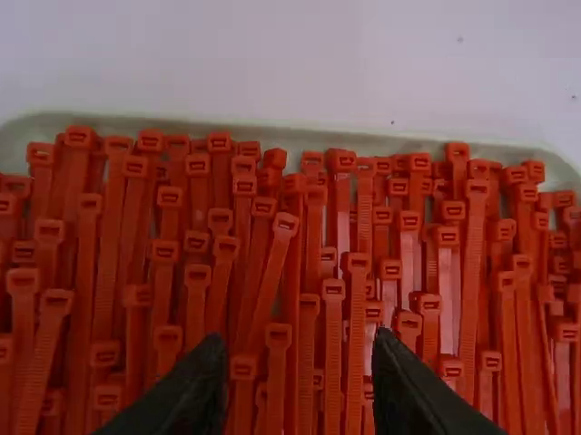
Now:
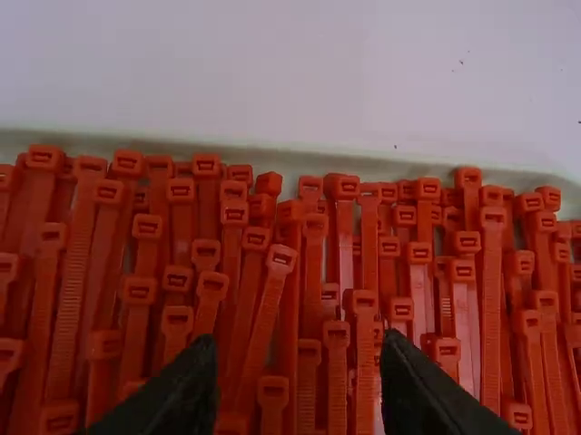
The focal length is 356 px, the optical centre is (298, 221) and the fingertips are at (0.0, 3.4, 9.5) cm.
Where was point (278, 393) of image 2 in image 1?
[282, 337]
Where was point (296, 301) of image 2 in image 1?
[298, 260]
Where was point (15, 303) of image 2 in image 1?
[63, 260]
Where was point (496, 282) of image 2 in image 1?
[477, 246]
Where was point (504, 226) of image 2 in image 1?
[487, 196]
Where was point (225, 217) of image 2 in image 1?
[236, 189]
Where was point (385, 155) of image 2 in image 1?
[380, 132]
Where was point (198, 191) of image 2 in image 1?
[212, 165]
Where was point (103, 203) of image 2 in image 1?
[132, 176]
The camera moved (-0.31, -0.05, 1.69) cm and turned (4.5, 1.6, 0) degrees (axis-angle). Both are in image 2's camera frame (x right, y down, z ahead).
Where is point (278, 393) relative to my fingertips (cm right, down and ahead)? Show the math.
Match in image 1: (282, 337)
Lens distortion: small
Corrected for the turn = (282, 337) rotated by (-4.5, -1.6, 0) degrees = (271, 369)
Disparity in y = 369 - 393 = -24 px
Pixels from centre = 369 - 221 = 148 px
Depth = (focal length · move down - pixels from centre · move ahead) / disparity = (356 · (-0.05) - 148 · 1.69) / (-24) = (-17.8 - 250.12) / (-24) = -267.92 / (-24) = 11.2 cm
Right of the camera = (x - centre x) · depth / focal length = (278 - 298) · 11.2 / 356 = -0.6 cm
Down from the camera = (y - centre y) · depth / focal length = (393 - 221) · 11.2 / 356 = 5.4 cm
From the fingertips = (right, down, depth) - fingertips = (-0.6, 5.4, 11.2) - (0.0, 3.4, 9.5) = (-0.6, 2.0, 1.7) cm
Would the fingertips close on that exact spot? no
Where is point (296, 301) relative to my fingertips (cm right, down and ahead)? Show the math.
Match in image 1: (298, 260)
Lens distortion: small
Corrected for the turn = (298, 260) rotated by (-4.5, -1.6, 0) degrees = (288, 289)
Disparity in y = 289 - 301 = -12 px
Pixels from centre = 289 - 221 = 68 px
Depth = (focal length · move down - pixels from centre · move ahead) / disparity = (356 · (-0.05) - 68 · 1.69) / (-12) = (-17.8 - 114.92) / (-12) = -132.72 / (-12) = 11.1 cm
Right of the camera = (x - centre x) · depth / focal length = (296 - 298) · 11.1 / 356 = -0.1 cm
Down from the camera = (y - centre y) · depth / focal length = (301 - 221) · 11.1 / 356 = 2.5 cm
From the fingertips = (right, down, depth) - fingertips = (-0.1, 2.5, 11.1) - (0.0, 3.4, 9.5) = (-0.1, -0.9, 1.6) cm
Would the fingertips close on that exact spot? no
